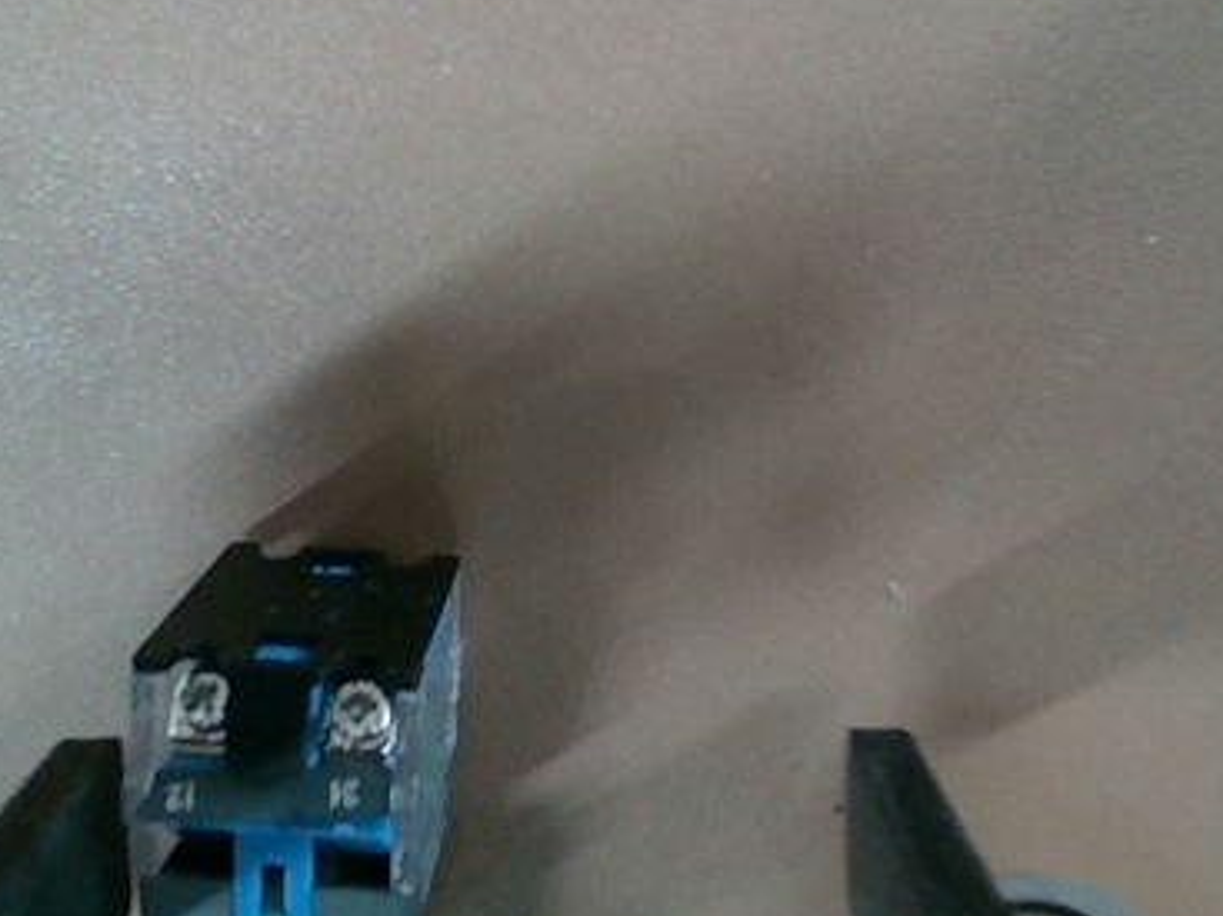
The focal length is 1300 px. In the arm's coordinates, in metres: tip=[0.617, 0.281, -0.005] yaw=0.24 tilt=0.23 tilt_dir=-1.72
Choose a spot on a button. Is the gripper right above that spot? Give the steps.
Button: pixel (271, 894)
Spot straight below the gripper: (494, 758)
Error right in the image ≈ -0.017 m
Error up in the image ≈ 0.010 m, after correcting for the viewing angle (in raw pixels, the point is below the landing spot)
Image right, in the arm's axes = (cos(yaw), sin(yaw)) = (cos(0.24), sin(0.24)) = (0.971, 0.238)
Image up, in the arm's axes = (-sin(yaw), cos(yaw)) = (-0.238, 0.971)
Move = error right × image right + error up × image up = -0.017 × (0.971, 0.238) + 0.010 × (-0.238, 0.971) = (-0.019, 0.006) m
Goal = tip + move = (0.617, 0.281) + (-0.019, 0.006) = (0.598, 0.287) m
Length of the move = √((-0.019)² + 0.006²) = 0.01992 m
Lined up (within 0.02 m)? 0.01992 < 0.02, so yes
